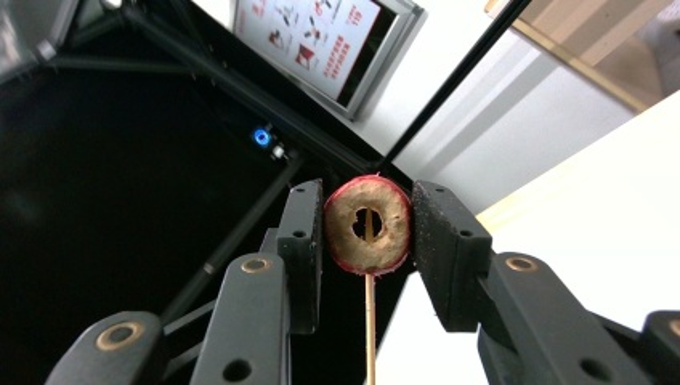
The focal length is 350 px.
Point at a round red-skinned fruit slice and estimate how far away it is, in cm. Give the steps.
Location: (369, 193)
Edge pixels: (367, 175), (367, 273)
Apparent size = 273 − 175 = 98 px
True size ≈ 3.2 cm
Distance from the camera = focal length × true size / apparent size = 350 × 3.2 / 98 = 11.4 cm
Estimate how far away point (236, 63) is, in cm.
164.4
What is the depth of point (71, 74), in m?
1.435
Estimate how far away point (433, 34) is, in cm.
142.6
